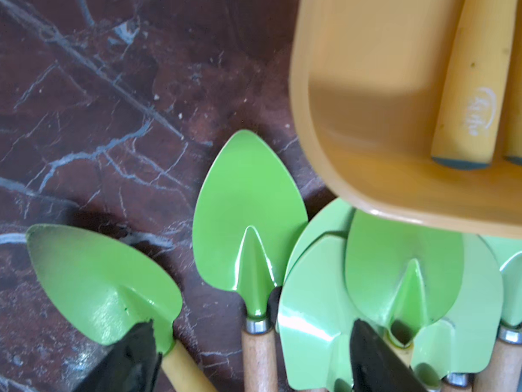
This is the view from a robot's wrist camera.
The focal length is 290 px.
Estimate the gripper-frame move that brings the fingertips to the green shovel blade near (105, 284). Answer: 3.7 inches left, 2.1 inches down and 2.8 inches forward
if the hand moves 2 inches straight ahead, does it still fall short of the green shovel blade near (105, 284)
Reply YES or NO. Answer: YES
